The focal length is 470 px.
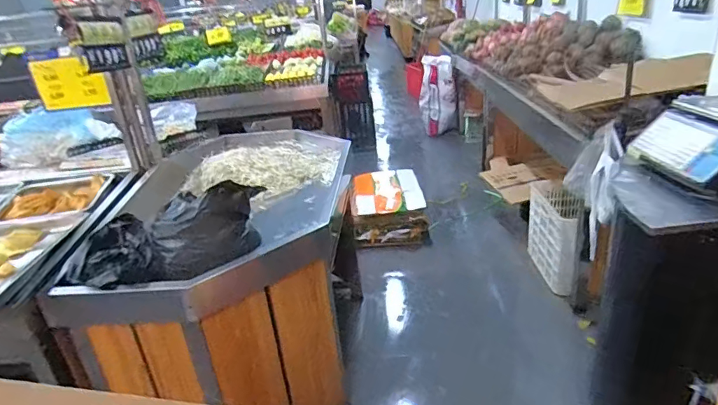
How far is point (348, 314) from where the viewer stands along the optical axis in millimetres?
2584

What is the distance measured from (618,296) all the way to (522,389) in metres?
0.65

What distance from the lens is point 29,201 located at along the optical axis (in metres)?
1.71

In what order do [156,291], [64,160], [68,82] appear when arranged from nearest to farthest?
[156,291]
[68,82]
[64,160]

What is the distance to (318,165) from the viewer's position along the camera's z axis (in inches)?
81.97

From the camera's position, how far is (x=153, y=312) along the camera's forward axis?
1.26 meters

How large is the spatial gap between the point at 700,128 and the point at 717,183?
0.19 metres

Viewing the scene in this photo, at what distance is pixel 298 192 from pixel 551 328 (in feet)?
5.17

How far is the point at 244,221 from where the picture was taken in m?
1.30

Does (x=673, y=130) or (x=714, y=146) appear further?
(x=673, y=130)

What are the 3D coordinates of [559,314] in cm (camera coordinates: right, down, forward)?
(107.5, 60.2, 253.6)

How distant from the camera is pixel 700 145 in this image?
129.9 centimetres

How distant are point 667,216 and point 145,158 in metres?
1.80

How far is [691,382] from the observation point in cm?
133.8

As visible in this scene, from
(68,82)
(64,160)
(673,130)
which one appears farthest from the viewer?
(64,160)

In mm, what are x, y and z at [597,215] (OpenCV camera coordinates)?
(1024, 55, 2027)

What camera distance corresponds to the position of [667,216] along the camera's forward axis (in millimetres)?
1413

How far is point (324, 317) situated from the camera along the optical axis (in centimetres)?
159.3

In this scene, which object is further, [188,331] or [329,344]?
[329,344]

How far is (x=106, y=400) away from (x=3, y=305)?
1113 mm

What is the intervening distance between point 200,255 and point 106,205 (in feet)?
2.10

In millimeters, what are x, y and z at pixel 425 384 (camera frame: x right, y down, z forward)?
(301, 818, 2132)
